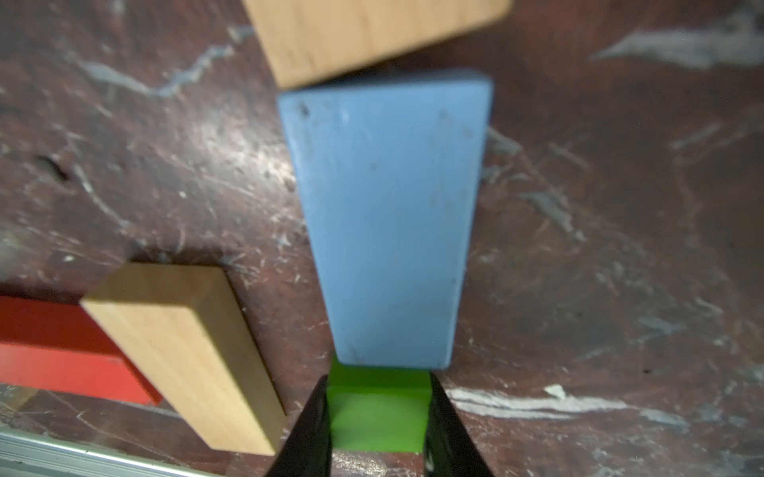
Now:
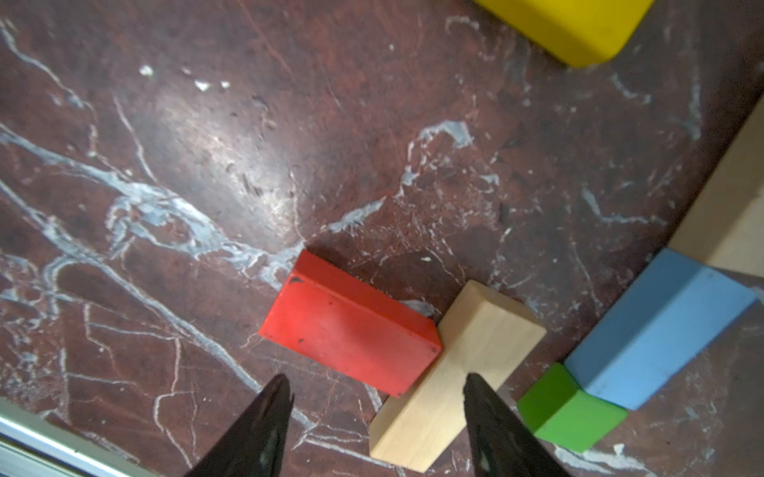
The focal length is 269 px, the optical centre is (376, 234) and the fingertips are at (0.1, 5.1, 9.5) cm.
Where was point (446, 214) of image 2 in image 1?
[14, 202]
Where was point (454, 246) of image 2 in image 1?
[69, 233]
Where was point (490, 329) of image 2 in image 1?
[128, 326]
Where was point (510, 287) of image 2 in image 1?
[179, 252]
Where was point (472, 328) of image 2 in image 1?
[112, 330]
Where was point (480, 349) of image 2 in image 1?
[148, 351]
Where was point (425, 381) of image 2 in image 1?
[157, 387]
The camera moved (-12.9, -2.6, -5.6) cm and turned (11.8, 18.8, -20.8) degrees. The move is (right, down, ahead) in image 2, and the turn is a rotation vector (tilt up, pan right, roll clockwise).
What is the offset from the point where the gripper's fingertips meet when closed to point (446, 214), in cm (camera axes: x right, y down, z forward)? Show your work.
In image 1: (14, 202)
Lens distortion: small
Corrected for the turn = (14, 202) rotated by (-11.8, -18.8, 20.8) degrees = (-314, 13)
Shift in x = -314 − 446 = -760 px
Pixels from centre = -314 − 376 = -690 px
Depth = (focal length × move right − pixels from centre × move ahead) / shift = (269 × (-12.9) − (-690) × (-5.6)) / (-760) = (-3470.1 − 3864) / (-760) = -7334.1 / (-760) = 9.7 cm
Right of the camera = (x − centre x) × depth / focal length = (446 − 376) × 9.7 / 269 = 2.5 cm
Down from the camera = (y − centre y) × depth / focal length = (214 − 234) × 9.7 / 269 = -0.7 cm
From the fingertips = (right, down, depth) − fingertips = (2.5, -0.7, 9.7) − (0.1, 5.1, 9.5) = (2.4, -5.8, 0.2) cm
Is that point where the fingertips would close? no
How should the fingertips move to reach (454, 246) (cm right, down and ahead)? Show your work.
In image 1: (69, 233)
Lens distortion: small
Corrected for the turn = (69, 233) rotated by (-11.8, -18.8, 20.8) degrees = (-220, 103)
Shift in x = -220 − 454 = -674 px
Pixels from centre = -220 − 376 = -596 px
Depth = (focal length × move right − pixels from centre × move ahead) / shift = (269 × (-12.9) − (-596) × (-5.6)) / (-674) = (-3470.1 − 3337.6) / (-674) = -6807.7 / (-674) = 10.1 cm
Right of the camera = (x − centre x) × depth / focal length = (454 − 376) × 10.1 / 269 = 2.9 cm
Down from the camera = (y − centre y) × depth / focal length = (246 − 234) × 10.1 / 269 = 0.5 cm
From the fingertips = (right, down, depth) − fingertips = (2.9, 0.5, 10.1) − (0.1, 5.1, 9.5) = (2.8, -4.6, 0.6) cm
Is that point where the fingertips would close? no
